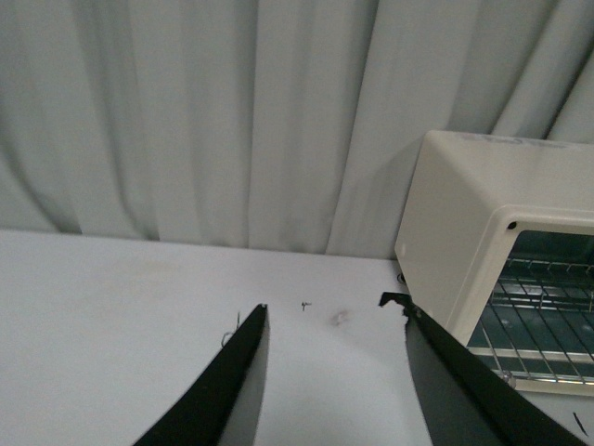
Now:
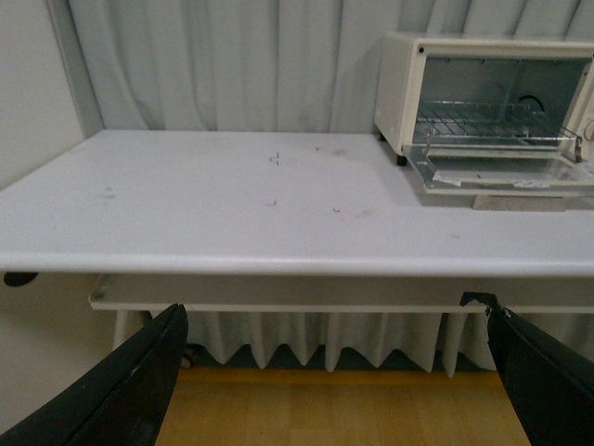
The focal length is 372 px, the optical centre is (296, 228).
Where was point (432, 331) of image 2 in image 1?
hidden
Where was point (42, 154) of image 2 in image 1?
out of view
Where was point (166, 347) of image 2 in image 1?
on the gripper
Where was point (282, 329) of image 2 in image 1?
hidden
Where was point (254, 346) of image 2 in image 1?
hidden
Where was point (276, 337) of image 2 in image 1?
hidden
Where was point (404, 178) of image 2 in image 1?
hidden
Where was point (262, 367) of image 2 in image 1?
hidden
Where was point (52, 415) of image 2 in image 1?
on the gripper
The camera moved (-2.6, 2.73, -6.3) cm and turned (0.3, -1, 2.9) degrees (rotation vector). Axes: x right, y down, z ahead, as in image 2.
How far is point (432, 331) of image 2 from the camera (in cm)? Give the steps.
Match in image 1: hidden, so can't triangulate
Depth by eye ≈ 91.6 cm
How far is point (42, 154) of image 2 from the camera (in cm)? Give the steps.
Match in image 1: out of view, so can't triangulate
Depth by eye ≈ 64.1 cm
